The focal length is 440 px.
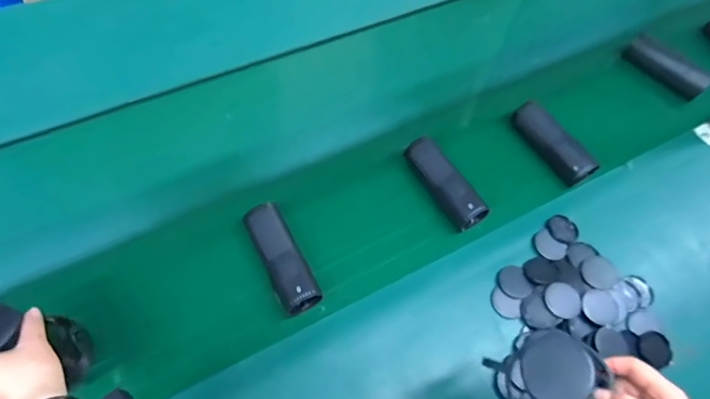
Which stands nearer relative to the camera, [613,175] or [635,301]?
[635,301]

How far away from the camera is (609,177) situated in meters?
0.774

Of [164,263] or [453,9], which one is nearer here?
[164,263]

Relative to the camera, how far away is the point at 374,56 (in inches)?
64.14

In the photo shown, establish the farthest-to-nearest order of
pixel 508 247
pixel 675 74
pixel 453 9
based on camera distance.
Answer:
pixel 453 9 → pixel 675 74 → pixel 508 247

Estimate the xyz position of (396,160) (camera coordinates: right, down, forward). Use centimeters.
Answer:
(7.1, -6.8, 75.9)

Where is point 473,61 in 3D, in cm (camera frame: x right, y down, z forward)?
(40.8, -47.6, 151.9)

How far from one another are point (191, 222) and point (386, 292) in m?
0.310

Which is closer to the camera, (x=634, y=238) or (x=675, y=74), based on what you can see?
(x=634, y=238)

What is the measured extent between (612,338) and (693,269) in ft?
0.741

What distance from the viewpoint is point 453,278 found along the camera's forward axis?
2.233ft

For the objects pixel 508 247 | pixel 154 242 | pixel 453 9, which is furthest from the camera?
pixel 453 9

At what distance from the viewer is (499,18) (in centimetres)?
139.2

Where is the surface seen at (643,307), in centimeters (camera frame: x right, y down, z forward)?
(42.8, 16.0, 65.5)

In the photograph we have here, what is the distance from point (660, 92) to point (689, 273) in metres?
0.433

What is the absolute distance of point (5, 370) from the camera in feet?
1.334

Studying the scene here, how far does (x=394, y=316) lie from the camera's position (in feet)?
2.191

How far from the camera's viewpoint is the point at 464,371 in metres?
0.642

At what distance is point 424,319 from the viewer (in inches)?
26.18

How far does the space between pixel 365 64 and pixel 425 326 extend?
3.969 ft

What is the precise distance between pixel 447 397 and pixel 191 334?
37.6 centimetres

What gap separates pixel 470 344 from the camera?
2.125 feet

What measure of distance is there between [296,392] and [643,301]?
524 mm
